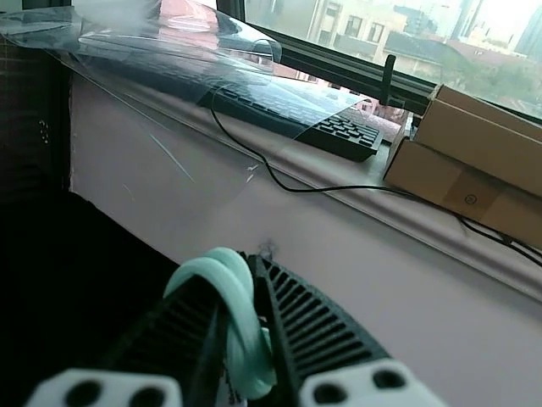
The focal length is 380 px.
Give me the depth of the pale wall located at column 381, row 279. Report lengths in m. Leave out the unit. 0.443
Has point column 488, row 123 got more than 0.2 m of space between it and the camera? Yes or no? Yes.
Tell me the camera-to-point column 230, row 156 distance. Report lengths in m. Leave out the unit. 0.475
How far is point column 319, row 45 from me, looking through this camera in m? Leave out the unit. 0.800
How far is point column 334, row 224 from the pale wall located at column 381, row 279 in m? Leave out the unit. 0.083
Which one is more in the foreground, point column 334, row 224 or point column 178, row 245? point column 334, row 224
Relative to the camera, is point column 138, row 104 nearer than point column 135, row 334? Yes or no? No.
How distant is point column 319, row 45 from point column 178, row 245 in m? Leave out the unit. 0.509
